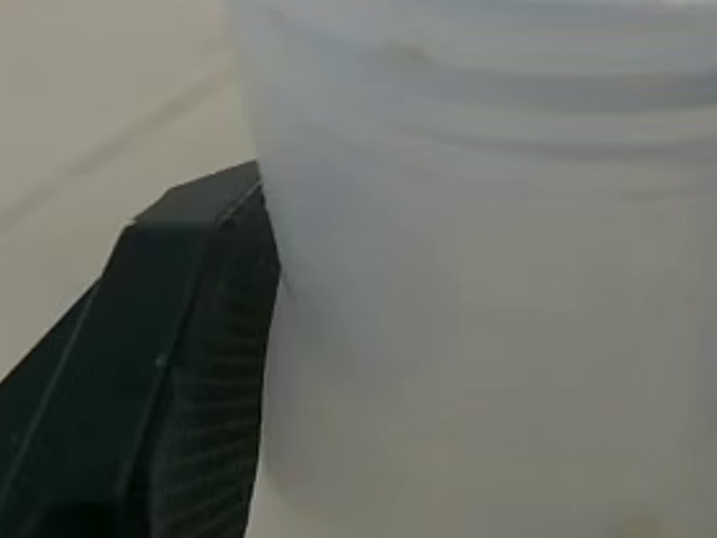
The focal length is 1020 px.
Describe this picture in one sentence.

A close, blurry view shows a cloudy, whitish translucent container beside a black ridged gripper finger, with a plain beige surface behind.

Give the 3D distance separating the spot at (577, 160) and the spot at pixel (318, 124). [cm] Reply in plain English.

A string stretched from the spot at (577, 160) to the spot at pixel (318, 124) would measure 1.7 cm.

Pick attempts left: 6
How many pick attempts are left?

6 attempts

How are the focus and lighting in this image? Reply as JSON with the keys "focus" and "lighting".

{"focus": "blurry", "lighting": "dim"}

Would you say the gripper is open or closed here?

The one visible finger rests beside a wide container, so the gripper appears to be at least partly open.

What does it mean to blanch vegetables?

Boil them briefly, then cool them in ice water.

